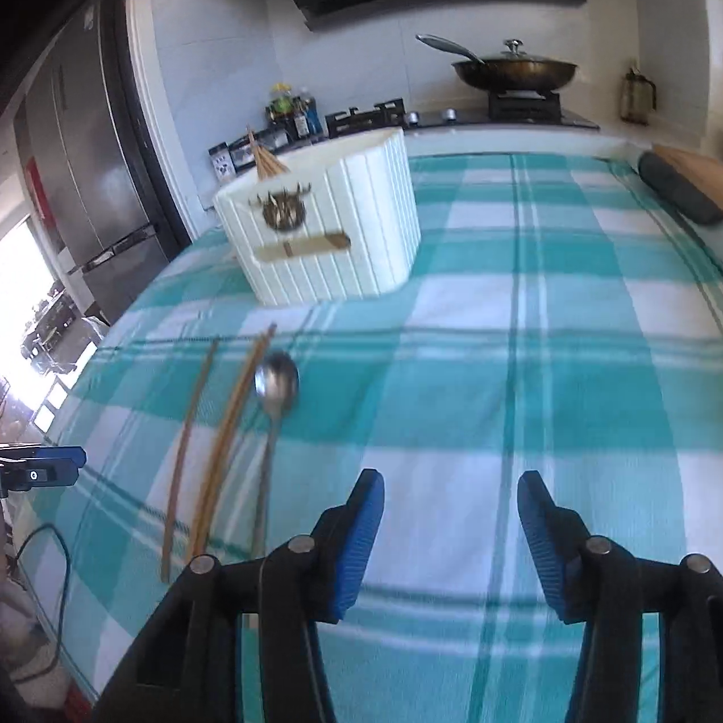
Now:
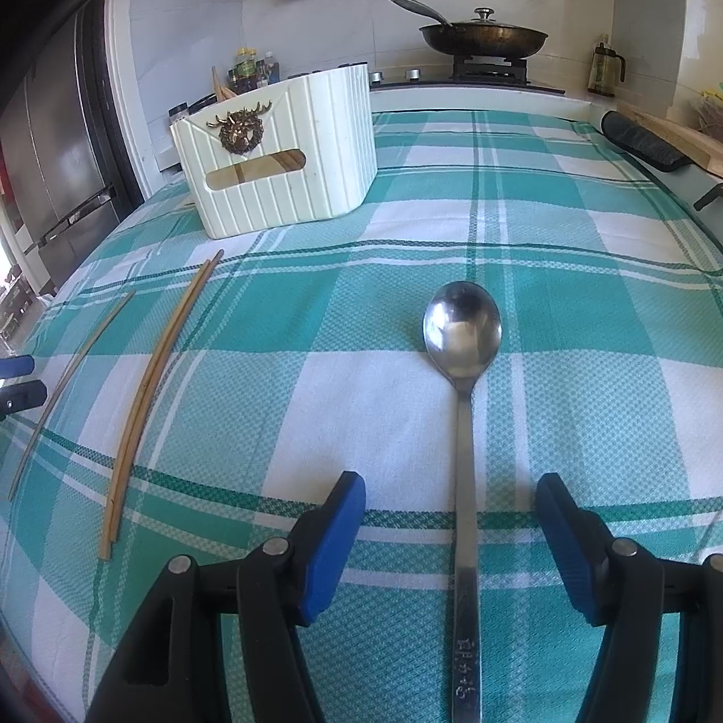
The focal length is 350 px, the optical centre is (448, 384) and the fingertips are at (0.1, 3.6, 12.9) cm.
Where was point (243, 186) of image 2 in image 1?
[291, 263]
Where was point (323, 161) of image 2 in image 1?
[368, 244]
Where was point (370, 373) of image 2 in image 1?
[422, 471]
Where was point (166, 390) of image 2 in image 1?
[236, 470]
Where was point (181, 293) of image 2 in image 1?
[239, 365]
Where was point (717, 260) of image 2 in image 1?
out of view
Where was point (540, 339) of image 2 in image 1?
[572, 436]
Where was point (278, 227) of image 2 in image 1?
[328, 302]
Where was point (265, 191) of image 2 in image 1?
[313, 269]
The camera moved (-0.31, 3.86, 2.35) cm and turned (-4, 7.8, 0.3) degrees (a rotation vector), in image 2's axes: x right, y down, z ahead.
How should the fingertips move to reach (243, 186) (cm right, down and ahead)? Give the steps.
Same point in image 1: (291, 263)
Lens distortion: too large to triangulate
Estimated depth ≈ 21.0 cm
Right of the camera ≈ -16.4 cm
Down from the camera ≈ -15.8 cm
Offset = (right, down, depth) - fingertips = (-16.4, -15.8, 21.0) - (0.1, 3.6, 12.9) = (-16.5, -19.4, 8.1) cm
Between the fingers? no
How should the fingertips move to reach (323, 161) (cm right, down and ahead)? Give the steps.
Same point in image 1: (368, 244)
Lens distortion: too large to triangulate
Estimated depth ≈ 20.6 cm
Right of the camera ≈ -9.2 cm
Down from the camera ≈ -16.4 cm
Offset = (right, down, depth) - fingertips = (-9.2, -16.4, 20.6) - (0.1, 3.6, 12.9) = (-9.3, -20.0, 7.7) cm
Between the fingers? no
